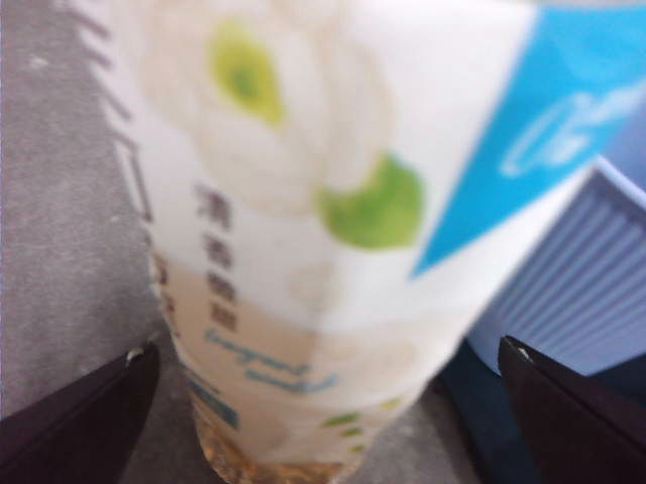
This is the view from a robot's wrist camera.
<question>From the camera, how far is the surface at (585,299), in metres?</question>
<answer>0.136 m</answer>
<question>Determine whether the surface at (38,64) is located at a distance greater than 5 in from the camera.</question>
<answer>yes</answer>
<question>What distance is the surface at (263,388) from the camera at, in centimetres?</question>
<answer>7.6 cm</answer>
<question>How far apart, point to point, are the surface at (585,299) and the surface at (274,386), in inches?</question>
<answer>4.1 in</answer>
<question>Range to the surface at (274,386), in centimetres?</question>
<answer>7.5 cm</answer>
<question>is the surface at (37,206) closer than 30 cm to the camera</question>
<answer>yes</answer>
